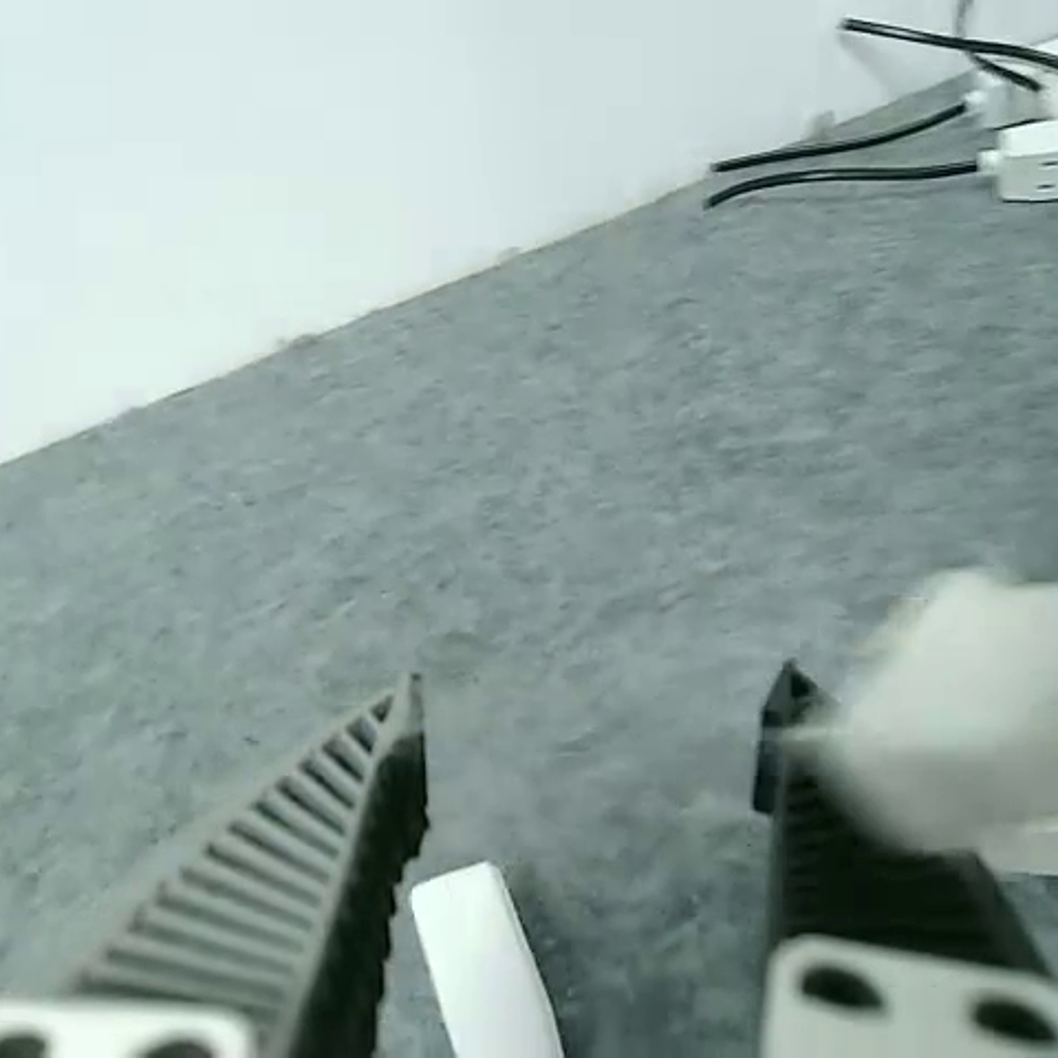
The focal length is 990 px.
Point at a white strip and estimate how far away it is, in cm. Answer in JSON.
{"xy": [483, 959], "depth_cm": 20.6}
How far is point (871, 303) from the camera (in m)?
0.413
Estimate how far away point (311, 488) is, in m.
0.383
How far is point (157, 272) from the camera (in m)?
0.423
